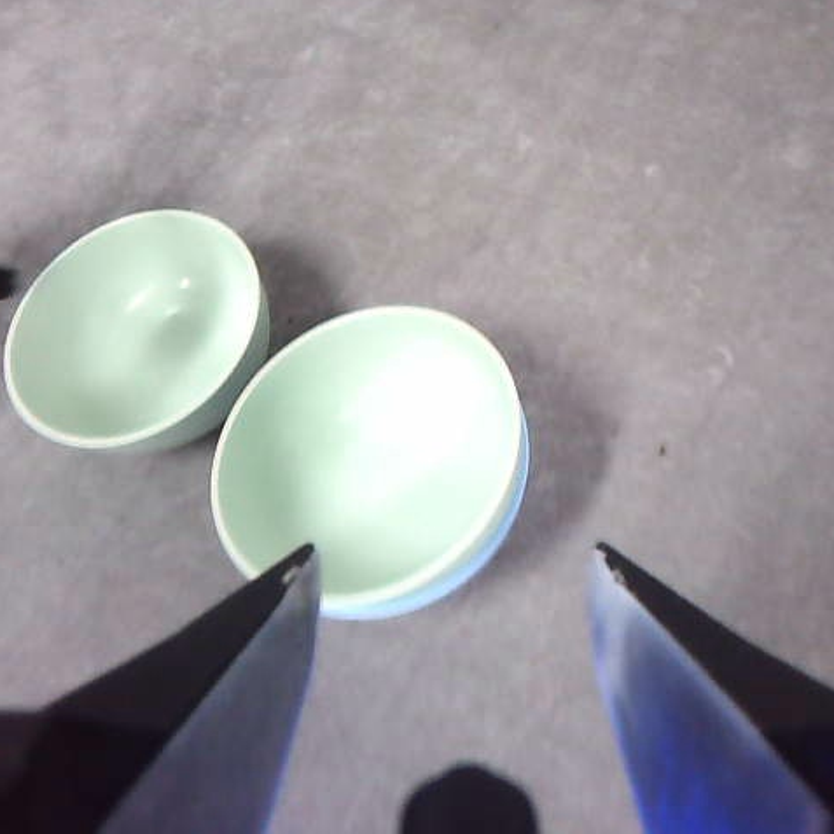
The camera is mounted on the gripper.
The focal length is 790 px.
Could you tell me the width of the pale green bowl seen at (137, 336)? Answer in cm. 13 centimeters
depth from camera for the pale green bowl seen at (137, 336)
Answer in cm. 45 centimeters
